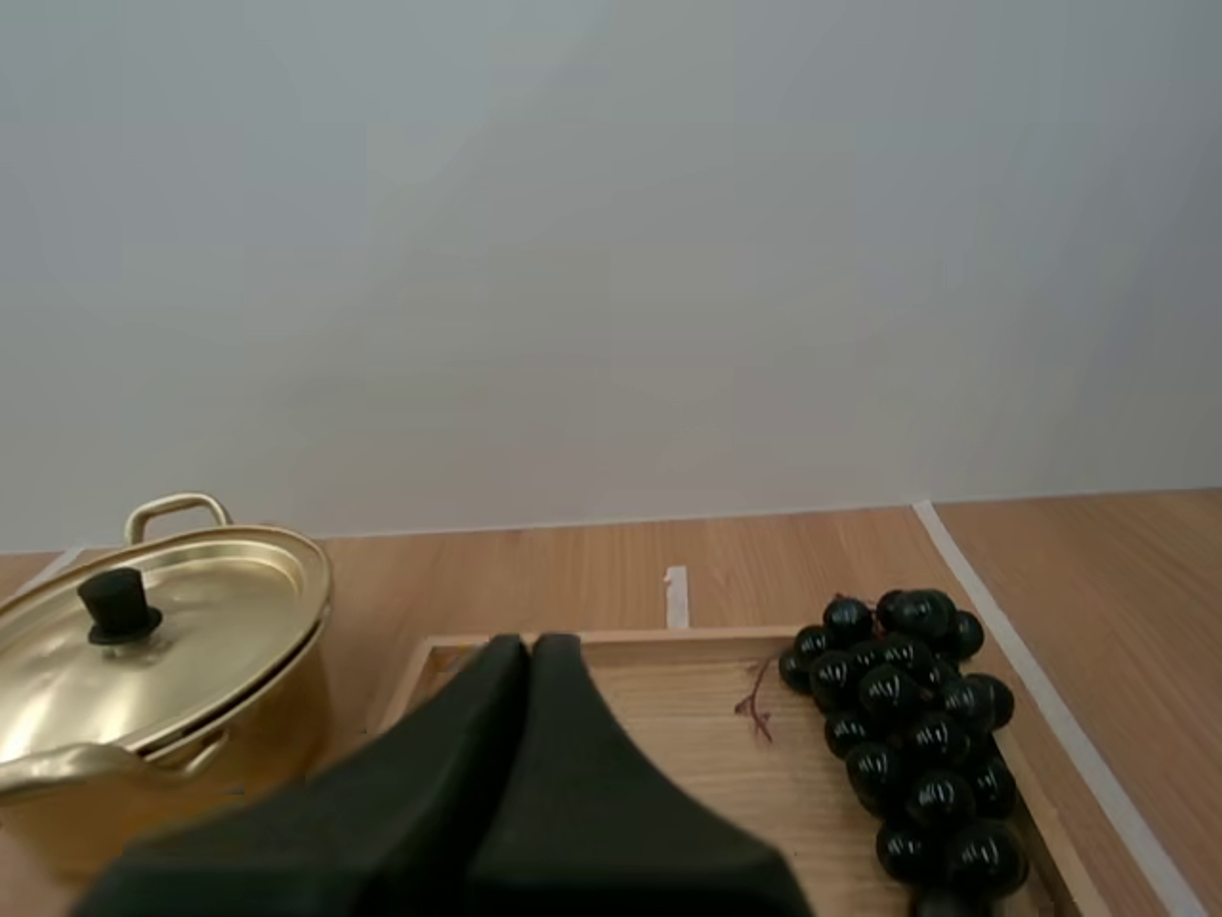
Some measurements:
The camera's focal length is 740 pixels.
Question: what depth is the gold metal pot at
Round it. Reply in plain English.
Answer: The gold metal pot sits about 0.29 m away.

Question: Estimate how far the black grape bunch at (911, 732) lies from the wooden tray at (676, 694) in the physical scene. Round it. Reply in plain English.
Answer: Looks like 0.12 m.

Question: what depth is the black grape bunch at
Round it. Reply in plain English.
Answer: Depth: 0.25 m.

